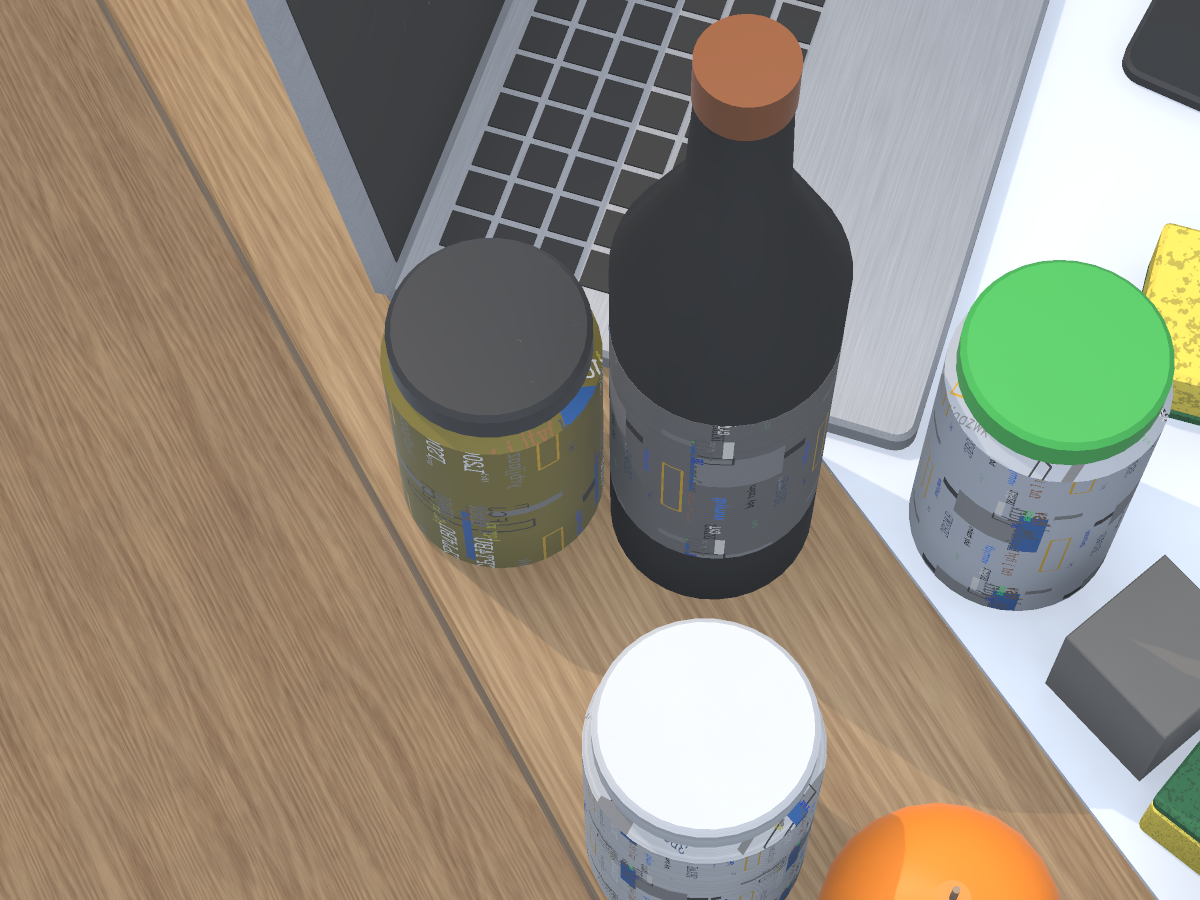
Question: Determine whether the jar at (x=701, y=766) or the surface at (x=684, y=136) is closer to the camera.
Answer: the jar at (x=701, y=766)

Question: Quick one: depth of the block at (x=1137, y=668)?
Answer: around 34.9 inches

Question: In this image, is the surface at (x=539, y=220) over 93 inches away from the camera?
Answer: no

